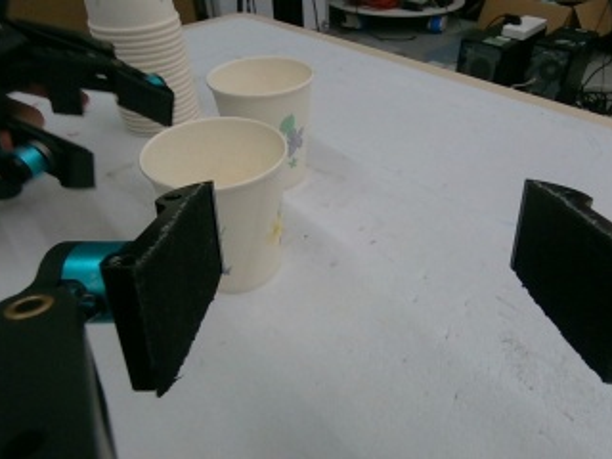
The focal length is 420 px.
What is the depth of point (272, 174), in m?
0.201
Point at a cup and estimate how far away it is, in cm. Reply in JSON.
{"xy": [226, 150], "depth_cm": 23.8}
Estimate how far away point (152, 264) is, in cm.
7.4
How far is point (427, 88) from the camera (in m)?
0.463
